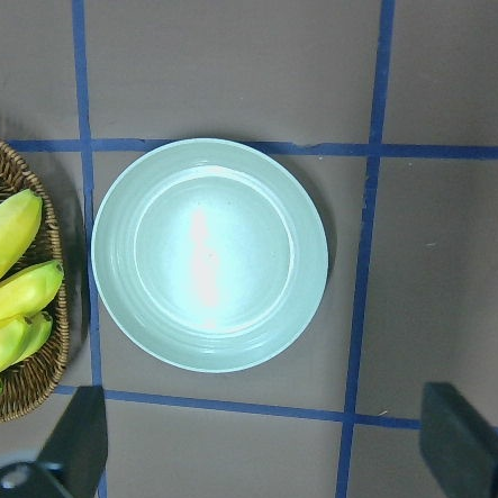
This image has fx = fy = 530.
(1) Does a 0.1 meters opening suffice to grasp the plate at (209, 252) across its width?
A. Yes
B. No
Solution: B
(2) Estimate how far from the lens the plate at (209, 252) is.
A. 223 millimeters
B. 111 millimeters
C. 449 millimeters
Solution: C
